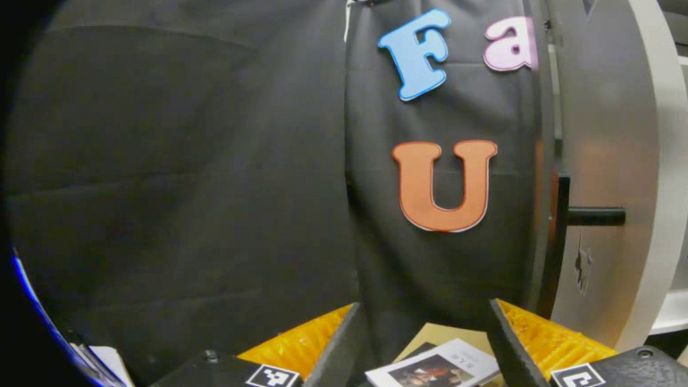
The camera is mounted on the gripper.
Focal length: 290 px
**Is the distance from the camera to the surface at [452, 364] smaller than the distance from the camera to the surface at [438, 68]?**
yes

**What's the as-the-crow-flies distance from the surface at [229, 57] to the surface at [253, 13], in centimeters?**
15.9

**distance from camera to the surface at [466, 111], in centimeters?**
70.5

